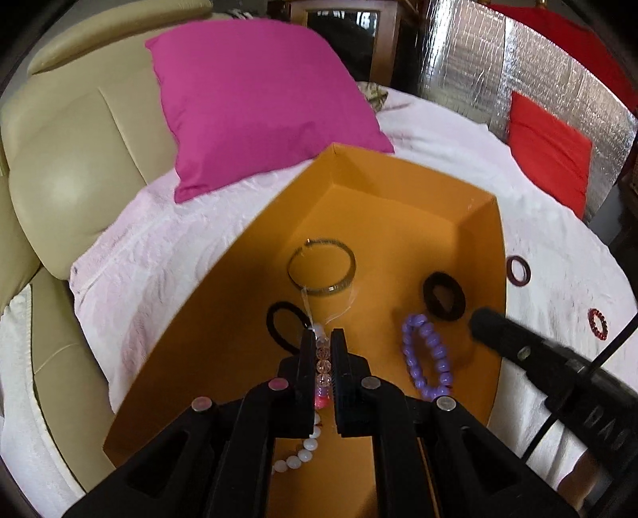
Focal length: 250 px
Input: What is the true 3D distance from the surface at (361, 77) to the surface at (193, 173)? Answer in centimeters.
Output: 75.2 cm
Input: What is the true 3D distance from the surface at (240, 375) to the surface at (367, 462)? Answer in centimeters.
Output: 11.2 cm
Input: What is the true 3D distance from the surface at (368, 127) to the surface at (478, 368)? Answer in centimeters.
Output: 40.8 cm
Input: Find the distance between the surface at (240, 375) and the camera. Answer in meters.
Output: 0.164 m
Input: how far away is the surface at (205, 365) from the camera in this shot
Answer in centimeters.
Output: 16.5 cm
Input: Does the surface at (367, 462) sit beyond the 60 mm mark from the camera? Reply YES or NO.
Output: YES
